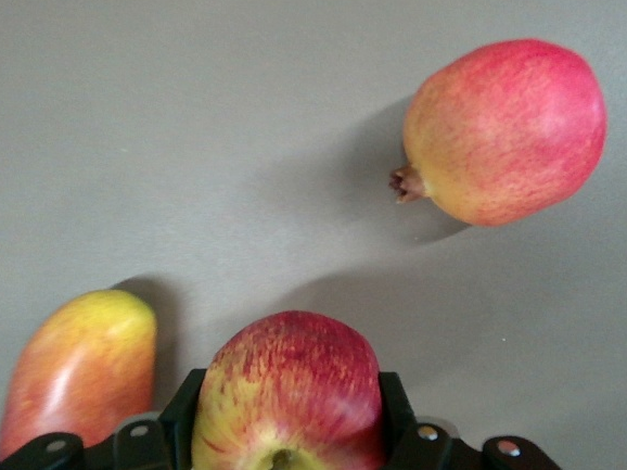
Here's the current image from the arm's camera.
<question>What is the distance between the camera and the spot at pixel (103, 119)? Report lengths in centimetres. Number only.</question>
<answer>22.7</answer>
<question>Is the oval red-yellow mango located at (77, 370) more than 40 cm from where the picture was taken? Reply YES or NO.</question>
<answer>NO</answer>
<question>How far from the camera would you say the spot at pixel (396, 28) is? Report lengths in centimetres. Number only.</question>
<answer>21.5</answer>
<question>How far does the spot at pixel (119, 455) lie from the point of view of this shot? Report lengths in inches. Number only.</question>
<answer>4.0</answer>
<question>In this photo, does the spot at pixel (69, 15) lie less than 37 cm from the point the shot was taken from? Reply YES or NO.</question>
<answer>YES</answer>
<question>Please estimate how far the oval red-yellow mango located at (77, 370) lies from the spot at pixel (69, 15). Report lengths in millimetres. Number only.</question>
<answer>183</answer>
